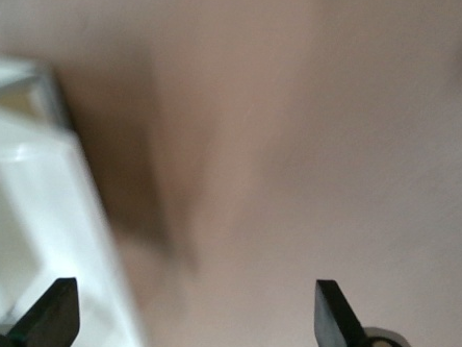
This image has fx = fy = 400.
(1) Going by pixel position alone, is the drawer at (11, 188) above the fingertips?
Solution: Yes.
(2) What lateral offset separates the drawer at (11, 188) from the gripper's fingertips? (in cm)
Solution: Left: 23.6 cm.
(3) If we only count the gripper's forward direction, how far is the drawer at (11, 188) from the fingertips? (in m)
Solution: 0.304 m.
